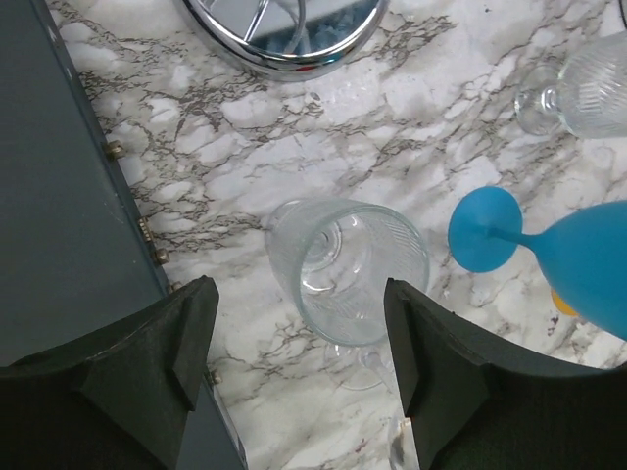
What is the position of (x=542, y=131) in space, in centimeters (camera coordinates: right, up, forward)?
(19.2, 9.2, 32.3)

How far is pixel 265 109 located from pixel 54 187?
134 millimetres

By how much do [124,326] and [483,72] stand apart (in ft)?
1.027

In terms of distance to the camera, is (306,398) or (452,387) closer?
(452,387)

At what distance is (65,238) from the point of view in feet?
0.661

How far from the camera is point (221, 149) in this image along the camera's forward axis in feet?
0.842

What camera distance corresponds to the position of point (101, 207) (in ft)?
0.669

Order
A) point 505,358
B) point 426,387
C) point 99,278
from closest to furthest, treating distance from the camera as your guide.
point 505,358, point 426,387, point 99,278

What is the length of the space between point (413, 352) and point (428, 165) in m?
0.224

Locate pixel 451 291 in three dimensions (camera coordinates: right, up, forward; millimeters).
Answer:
(116, -44, 330)

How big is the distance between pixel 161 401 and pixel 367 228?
0.730 feet

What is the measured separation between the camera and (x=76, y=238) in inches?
8.00

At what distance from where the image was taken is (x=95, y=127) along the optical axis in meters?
0.212

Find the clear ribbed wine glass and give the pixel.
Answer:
(348, 267)

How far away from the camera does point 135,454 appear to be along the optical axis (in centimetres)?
8.3

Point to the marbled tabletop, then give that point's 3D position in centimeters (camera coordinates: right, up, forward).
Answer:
(295, 147), at (-1.5, 6.5, 27.0)

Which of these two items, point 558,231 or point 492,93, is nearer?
point 558,231

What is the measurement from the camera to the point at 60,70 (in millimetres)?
187

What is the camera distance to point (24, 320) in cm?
20.4
